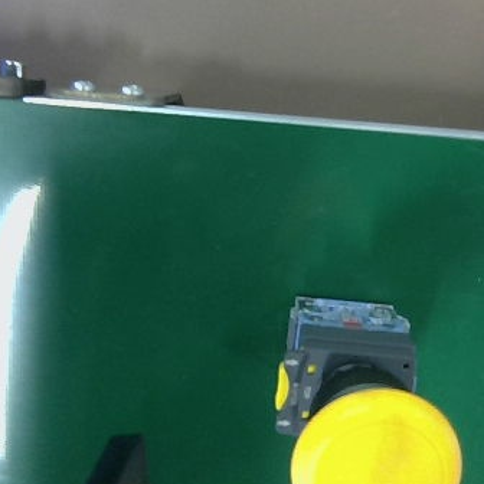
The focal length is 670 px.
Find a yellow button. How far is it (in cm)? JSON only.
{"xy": [283, 386], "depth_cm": 19.6}
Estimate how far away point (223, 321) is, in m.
0.213
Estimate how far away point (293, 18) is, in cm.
26.5
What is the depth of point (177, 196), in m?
0.205
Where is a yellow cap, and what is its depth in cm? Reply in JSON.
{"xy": [376, 461], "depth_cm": 15.2}
